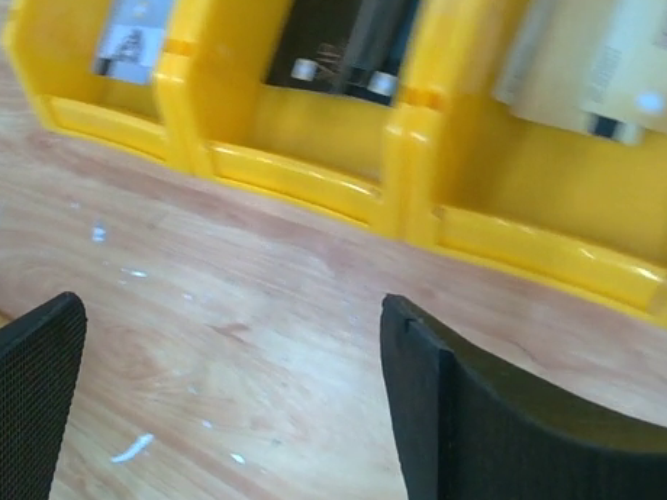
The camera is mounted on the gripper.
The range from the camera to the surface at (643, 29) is 29 centimeters.
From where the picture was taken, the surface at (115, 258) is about 39 centimeters away.
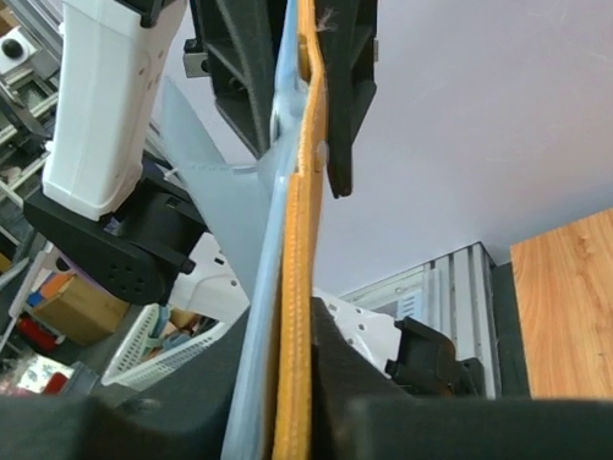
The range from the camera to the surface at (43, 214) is 40 centimeters.
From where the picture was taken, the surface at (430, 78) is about 63 centimeters away.
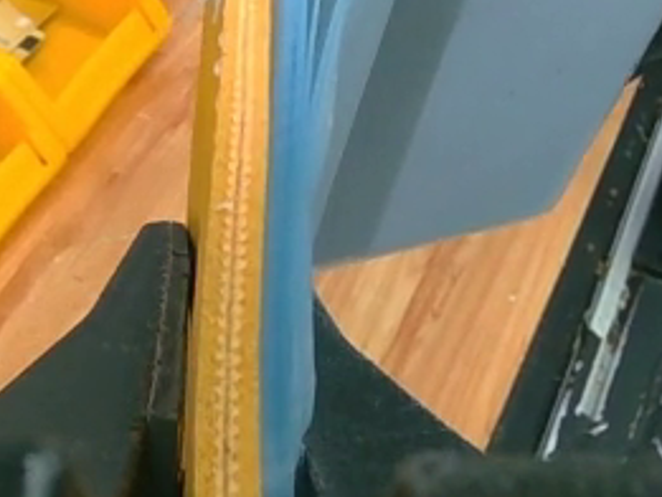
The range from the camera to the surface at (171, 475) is 8 centimeters.
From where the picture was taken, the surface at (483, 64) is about 14 centimeters away.
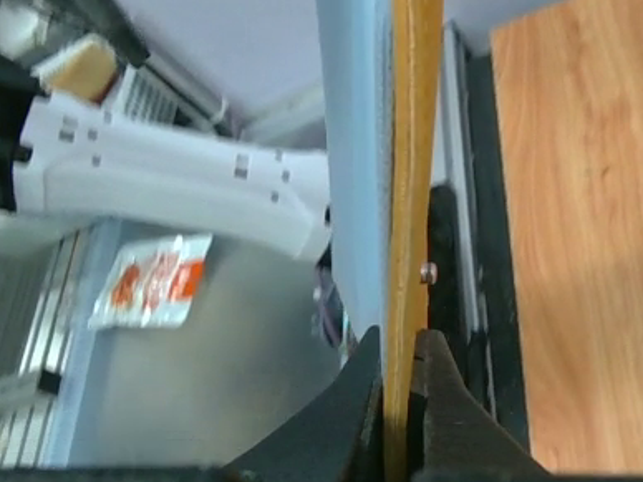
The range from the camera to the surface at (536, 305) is 53 centimeters.
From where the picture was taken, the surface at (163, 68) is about 81 centimeters away.
